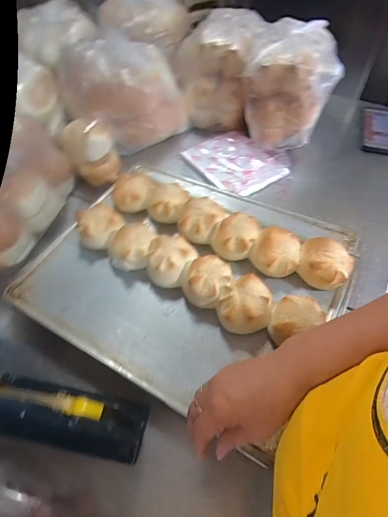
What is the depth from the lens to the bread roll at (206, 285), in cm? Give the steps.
Edges: (220, 258), (190, 303)
Real span parallel to the image plane ≈ 8.0 cm
Apparent span = √((220 − 190)² + (303 − 258)²) = 54 px
Focal length ≈ 330 px
Distance from the camera = focal length × real span ÷ apparent span = 330 × 8.0 ÷ 54 = 48.9 cm
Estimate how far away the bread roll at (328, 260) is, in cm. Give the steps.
Edges: (297, 265), (354, 265)
Real span parallel to the image plane ≈ 8.5 cm
Apparent span = 354 − 297 = 57 px
Distance from the camera = focal length × real span ÷ apparent span = 330 × 8.5 ÷ 57 = 49.2 cm
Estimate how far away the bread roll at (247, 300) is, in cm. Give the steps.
Edges: (244, 274), (244, 334)
Real span parallel to the image plane ≈ 8.4 cm
Apparent span = 334 − 274 = 60 px
Distance from the camera = focal length × real span ÷ apparent span = 330 × 8.4 ÷ 60 = 46.2 cm
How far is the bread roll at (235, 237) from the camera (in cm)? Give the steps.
Edges: (247, 215), (224, 259)
Real span parallel to the image plane ≈ 8.2 cm
Apparent span = √((247 − 224)² + (259 − 215)²) = 50 px
Distance from the camera = focal length × real span ÷ apparent span = 330 × 8.2 ÷ 50 = 54.1 cm
